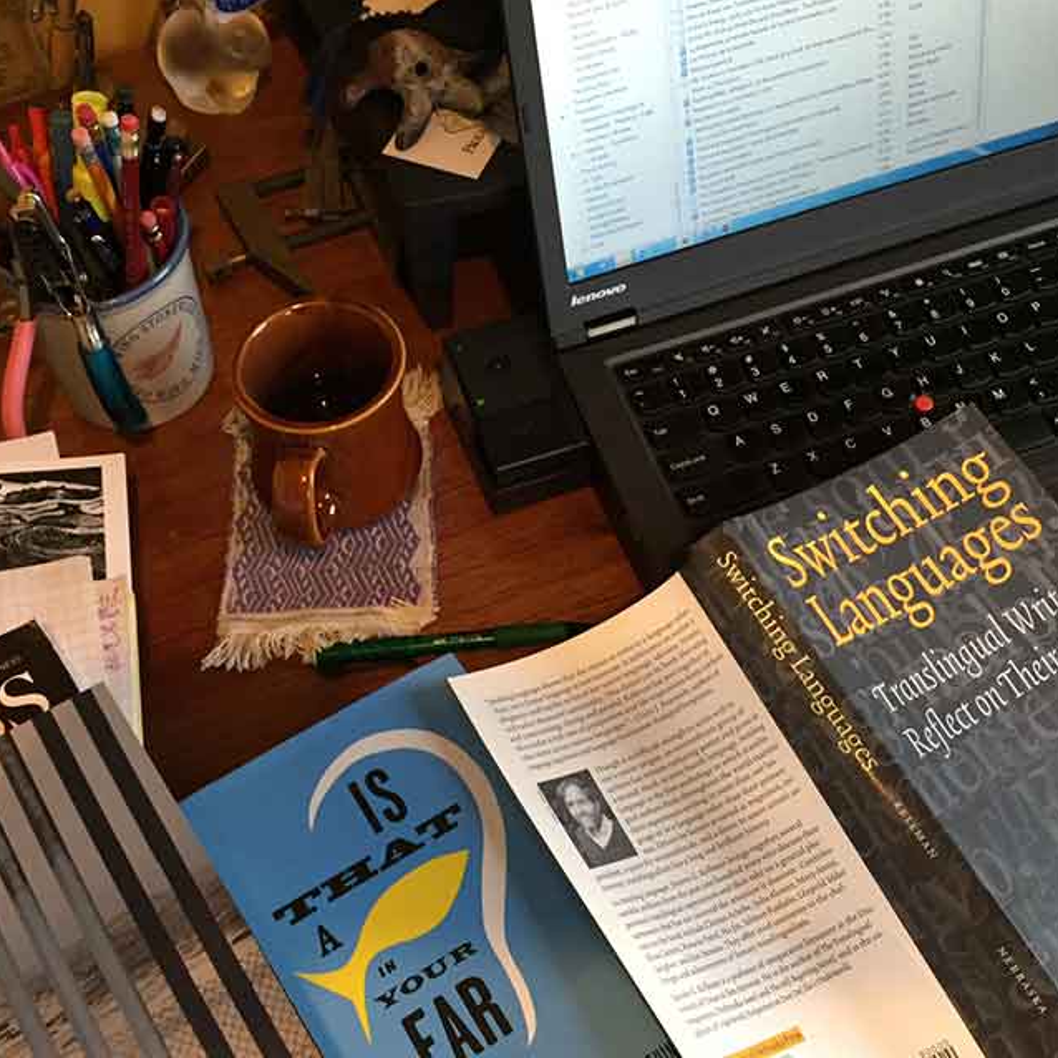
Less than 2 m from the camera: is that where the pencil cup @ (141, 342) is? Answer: yes
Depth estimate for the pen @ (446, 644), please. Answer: about 0.984 m
